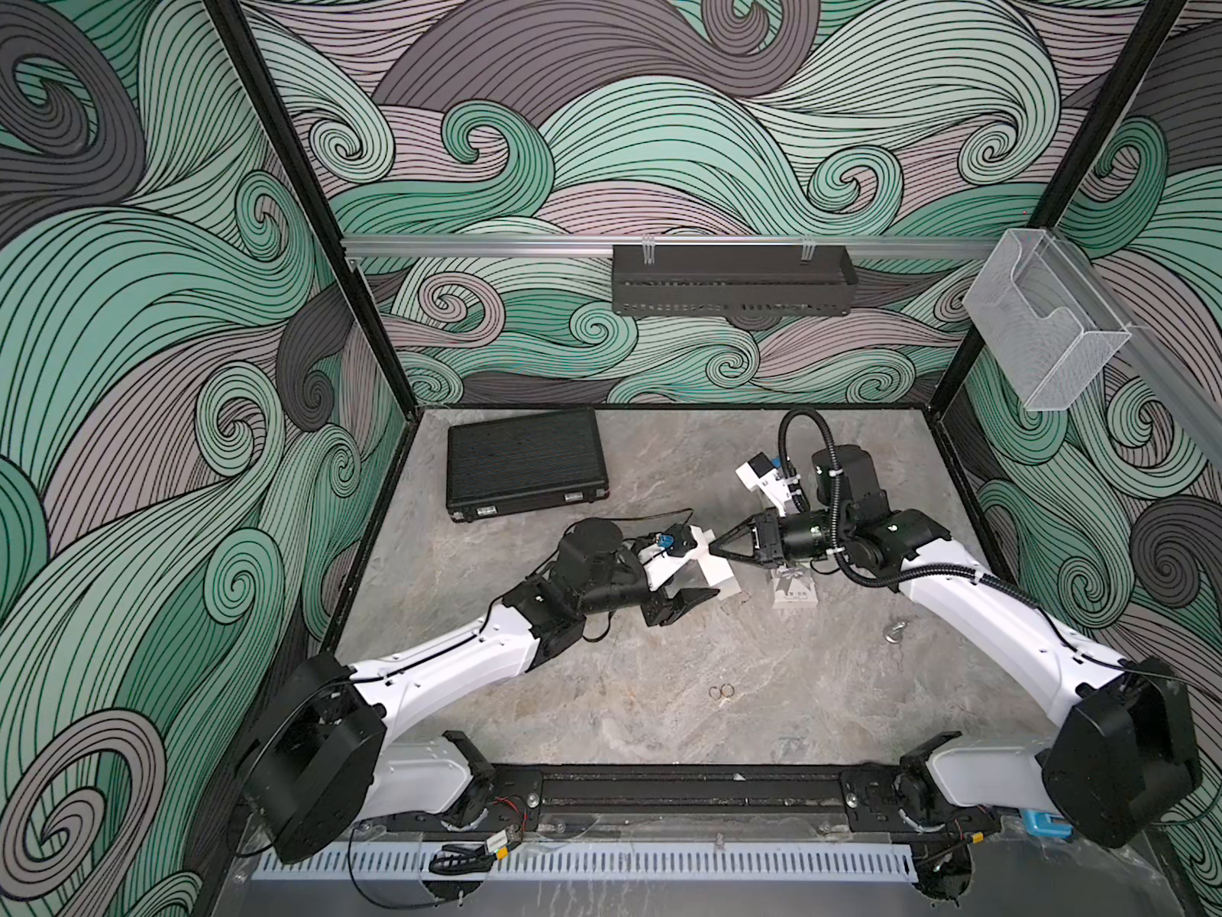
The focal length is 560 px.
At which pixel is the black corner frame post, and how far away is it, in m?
(363, 298), 1.043 m
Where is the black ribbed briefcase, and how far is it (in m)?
(511, 464), 1.048 m
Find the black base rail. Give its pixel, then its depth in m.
(661, 797), 0.763 m
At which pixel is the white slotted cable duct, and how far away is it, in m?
(334, 861), 0.708 m
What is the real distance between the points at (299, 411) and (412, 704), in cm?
63.5
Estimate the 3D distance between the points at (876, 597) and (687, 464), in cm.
42.7
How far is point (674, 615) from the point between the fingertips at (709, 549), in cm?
9.9
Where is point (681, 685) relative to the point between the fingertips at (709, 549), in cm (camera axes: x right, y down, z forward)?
-3.1, 23.0, 11.5
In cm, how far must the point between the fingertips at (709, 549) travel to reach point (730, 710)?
27.6
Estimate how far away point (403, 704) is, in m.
0.451
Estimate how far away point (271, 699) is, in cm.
82.4
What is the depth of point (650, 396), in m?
1.260
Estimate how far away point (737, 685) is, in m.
0.852
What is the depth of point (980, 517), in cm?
110.9
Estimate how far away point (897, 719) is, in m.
0.819
